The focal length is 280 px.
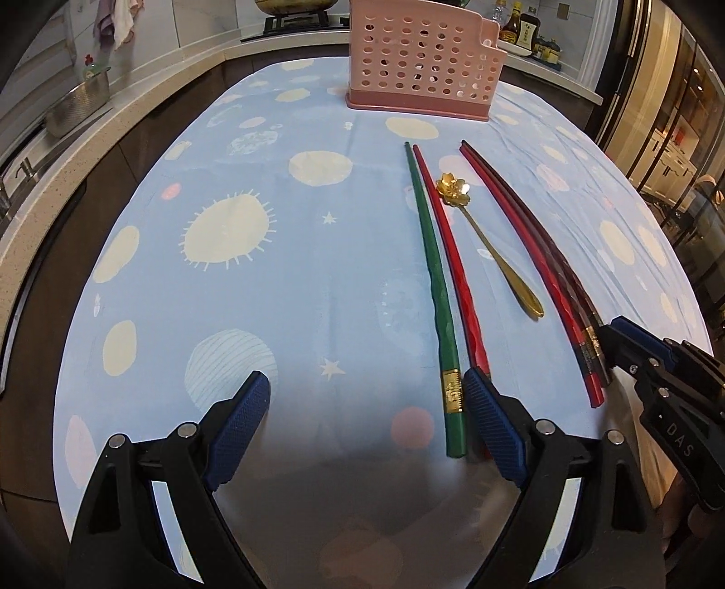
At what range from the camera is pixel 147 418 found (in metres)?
0.099

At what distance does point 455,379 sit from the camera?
118 millimetres

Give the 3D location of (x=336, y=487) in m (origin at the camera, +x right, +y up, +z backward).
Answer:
(-0.011, -0.079, -0.094)

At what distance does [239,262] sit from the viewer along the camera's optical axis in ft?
0.490

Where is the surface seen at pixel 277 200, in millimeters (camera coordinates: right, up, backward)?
(-58, 64, -177)

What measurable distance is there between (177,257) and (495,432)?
7.63 inches

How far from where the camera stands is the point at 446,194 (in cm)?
18.0

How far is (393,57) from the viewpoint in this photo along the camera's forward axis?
21.5 cm

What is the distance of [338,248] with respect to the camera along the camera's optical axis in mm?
157

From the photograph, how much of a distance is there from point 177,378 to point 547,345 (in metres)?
0.196

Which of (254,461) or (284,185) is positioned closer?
(254,461)

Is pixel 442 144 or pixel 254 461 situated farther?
pixel 442 144

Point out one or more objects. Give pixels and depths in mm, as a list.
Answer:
- gold flower spoon (490,245): 164 mm
- green chopstick (435,290): 143 mm
- red chopstick (456,267): 150 mm

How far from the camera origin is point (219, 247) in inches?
6.10

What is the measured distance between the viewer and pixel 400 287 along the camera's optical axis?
0.145 meters

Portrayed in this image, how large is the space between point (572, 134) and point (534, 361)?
46.6 cm

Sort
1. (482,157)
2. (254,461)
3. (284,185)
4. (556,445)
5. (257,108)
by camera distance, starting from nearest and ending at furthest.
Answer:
(556,445) < (254,461) < (284,185) < (482,157) < (257,108)

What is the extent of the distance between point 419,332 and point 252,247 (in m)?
0.107
